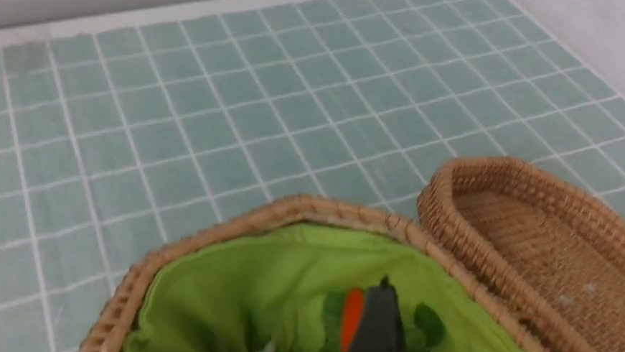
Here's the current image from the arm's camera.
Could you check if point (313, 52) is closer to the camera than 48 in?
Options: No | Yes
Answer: Yes
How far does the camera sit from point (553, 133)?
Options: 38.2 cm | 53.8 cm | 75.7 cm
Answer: 53.8 cm
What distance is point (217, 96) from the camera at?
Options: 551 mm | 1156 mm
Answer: 551 mm
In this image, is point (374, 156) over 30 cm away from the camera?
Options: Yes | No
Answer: Yes
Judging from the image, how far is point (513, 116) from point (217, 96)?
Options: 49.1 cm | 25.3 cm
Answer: 25.3 cm
